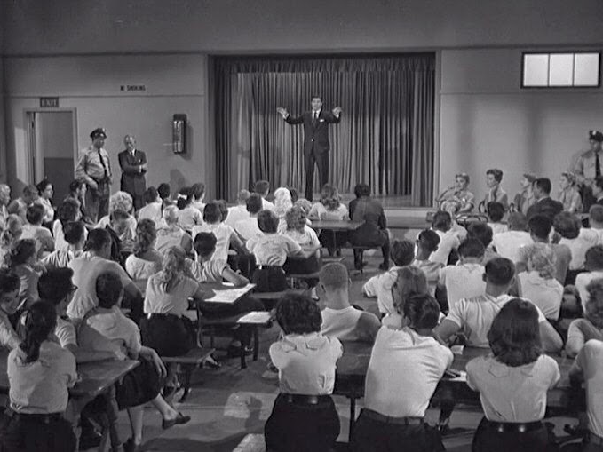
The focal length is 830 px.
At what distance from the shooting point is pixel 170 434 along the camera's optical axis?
5050 mm

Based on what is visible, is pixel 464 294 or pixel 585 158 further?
pixel 585 158

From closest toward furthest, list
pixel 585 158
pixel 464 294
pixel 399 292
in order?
1. pixel 399 292
2. pixel 464 294
3. pixel 585 158

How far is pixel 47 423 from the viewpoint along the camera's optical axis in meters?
3.70

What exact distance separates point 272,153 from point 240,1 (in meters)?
3.05

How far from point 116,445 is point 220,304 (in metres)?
1.59

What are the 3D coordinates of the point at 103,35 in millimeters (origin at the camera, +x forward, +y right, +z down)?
(13981, -3342, -3207)

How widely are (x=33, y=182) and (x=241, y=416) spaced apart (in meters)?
10.6

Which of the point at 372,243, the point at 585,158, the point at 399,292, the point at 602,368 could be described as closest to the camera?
the point at 602,368

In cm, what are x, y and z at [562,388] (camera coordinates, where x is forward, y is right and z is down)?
(374, 118, 73)

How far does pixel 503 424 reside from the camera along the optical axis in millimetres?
3544

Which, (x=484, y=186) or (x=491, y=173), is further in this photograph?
(x=484, y=186)

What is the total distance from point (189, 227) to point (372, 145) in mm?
6706

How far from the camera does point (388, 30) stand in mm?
13081

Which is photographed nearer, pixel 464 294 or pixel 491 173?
pixel 464 294

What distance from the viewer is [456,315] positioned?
4489 mm

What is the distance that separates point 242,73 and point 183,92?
4.00ft

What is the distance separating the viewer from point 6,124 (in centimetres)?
1457

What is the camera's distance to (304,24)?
13328 millimetres

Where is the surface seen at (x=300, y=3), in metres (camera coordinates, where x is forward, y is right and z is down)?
(13.32, -0.01, -3.57)

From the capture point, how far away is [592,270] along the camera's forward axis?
5227mm

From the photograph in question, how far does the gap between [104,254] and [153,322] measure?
687 mm

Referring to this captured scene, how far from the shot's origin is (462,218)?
409 inches
